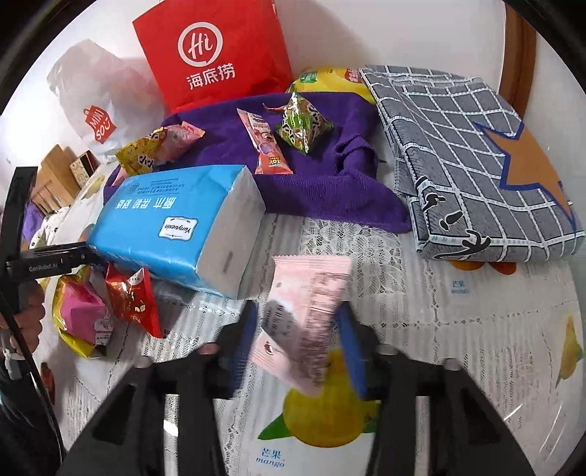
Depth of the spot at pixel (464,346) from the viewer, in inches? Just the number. 4.3
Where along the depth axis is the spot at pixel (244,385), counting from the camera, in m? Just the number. 0.121
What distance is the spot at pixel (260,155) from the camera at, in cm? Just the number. 21.0
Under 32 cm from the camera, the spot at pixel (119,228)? Yes
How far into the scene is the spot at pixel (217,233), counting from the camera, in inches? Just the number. 4.8
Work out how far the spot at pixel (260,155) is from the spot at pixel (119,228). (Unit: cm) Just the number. 14.9
